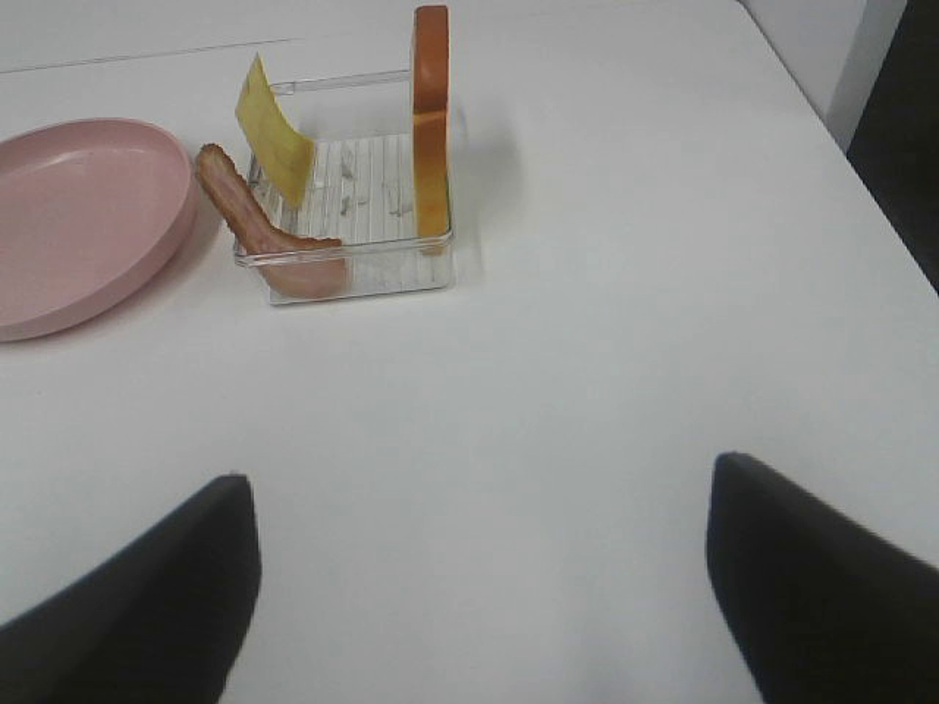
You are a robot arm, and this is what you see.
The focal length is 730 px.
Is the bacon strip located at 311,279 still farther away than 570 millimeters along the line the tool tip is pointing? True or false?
false

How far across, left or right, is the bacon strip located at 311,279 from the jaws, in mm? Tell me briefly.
I'd say 95 millimeters left.

